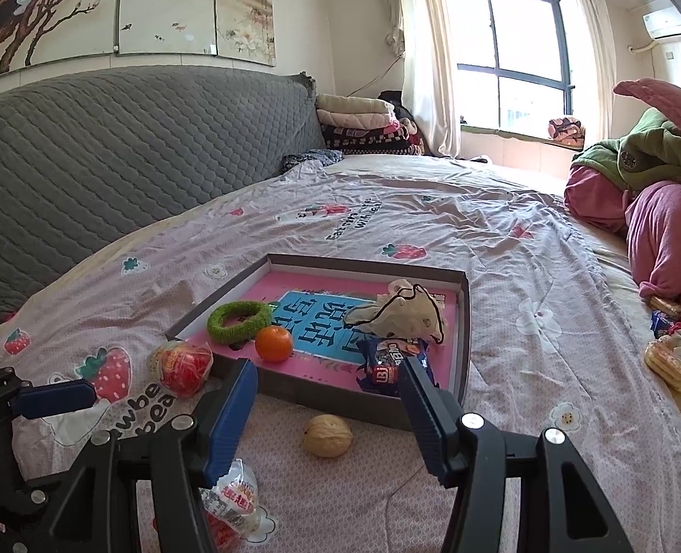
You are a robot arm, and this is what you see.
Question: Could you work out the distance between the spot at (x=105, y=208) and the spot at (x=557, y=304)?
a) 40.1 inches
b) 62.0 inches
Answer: a)

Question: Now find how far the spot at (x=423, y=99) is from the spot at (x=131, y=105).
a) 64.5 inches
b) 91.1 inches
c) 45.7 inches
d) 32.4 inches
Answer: b)

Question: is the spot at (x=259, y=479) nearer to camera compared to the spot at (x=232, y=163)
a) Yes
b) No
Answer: a)

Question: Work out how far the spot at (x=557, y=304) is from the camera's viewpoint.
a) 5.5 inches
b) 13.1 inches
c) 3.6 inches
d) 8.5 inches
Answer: b)

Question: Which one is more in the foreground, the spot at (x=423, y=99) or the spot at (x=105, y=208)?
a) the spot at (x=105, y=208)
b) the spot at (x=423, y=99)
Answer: a)

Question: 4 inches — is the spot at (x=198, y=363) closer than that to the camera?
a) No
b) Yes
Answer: a)

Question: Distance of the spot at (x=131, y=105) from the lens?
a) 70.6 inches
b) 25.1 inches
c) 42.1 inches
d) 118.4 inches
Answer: b)

